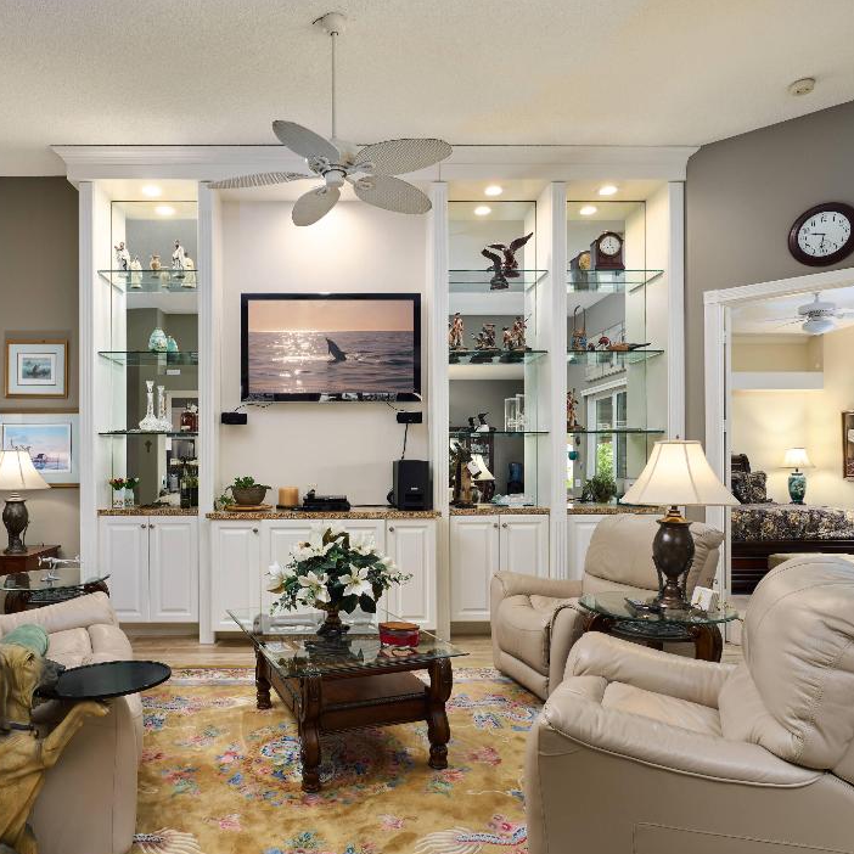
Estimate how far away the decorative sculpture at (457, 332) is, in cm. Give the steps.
Edge pixels: (456, 313), (455, 351)
True size ≈ 27.6 cm
Size in pixels = √((456 − 455)² + (351 − 313)²) = 38 px
Focal length ≈ 650 px
Distance from the camera = focal length × true size ÷ size in pixels = 650 × 27.6 ÷ 38 = 472.1 cm
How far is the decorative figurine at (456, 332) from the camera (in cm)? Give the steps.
Edge pixels: (456, 313), (456, 351)
True size ≈ 27.8 cm
Size in pixels = 351 − 313 = 38 px
Distance from the camera = focal length × true size ÷ size in pixels = 650 × 27.8 ÷ 38 = 475.5 cm
